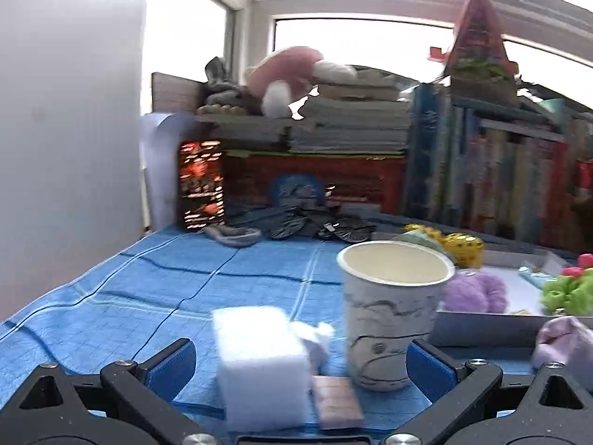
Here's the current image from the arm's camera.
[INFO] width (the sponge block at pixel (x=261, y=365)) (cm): 5
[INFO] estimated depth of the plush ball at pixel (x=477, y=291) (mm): 317
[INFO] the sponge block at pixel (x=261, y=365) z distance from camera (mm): 170
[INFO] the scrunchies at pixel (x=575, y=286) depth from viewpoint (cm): 31
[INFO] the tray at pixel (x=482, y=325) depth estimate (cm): 26
